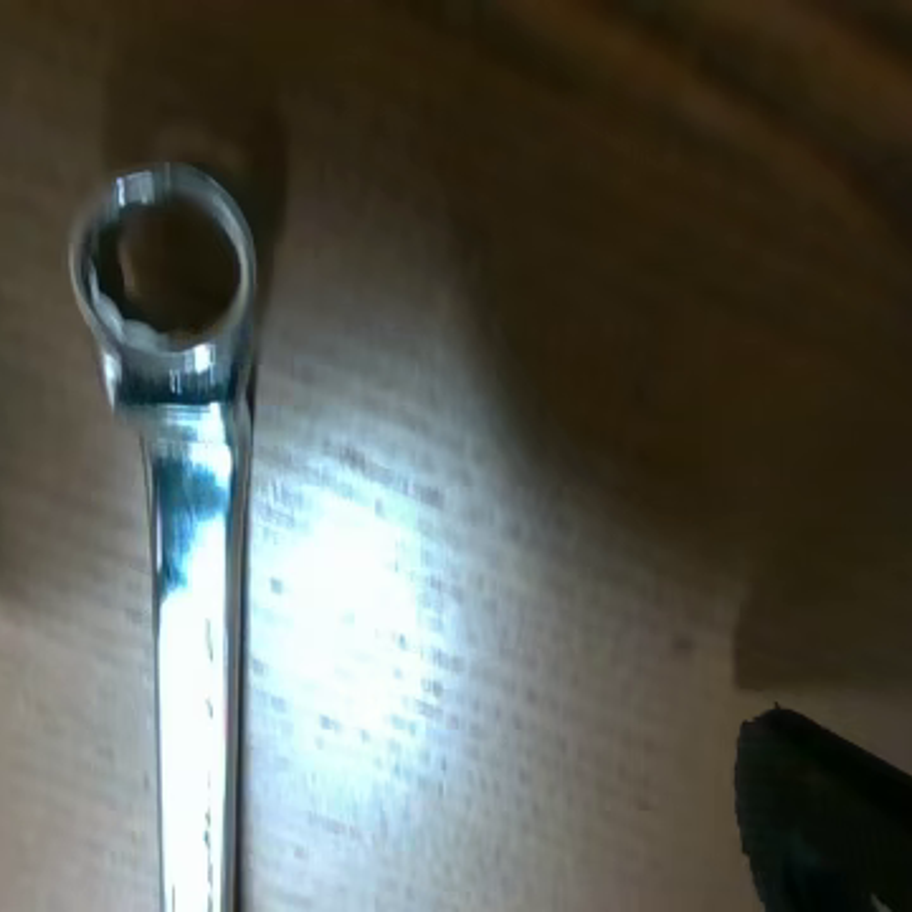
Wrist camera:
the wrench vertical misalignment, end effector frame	up by 38 millimeters
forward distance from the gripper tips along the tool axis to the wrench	20 millimeters
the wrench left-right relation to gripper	left
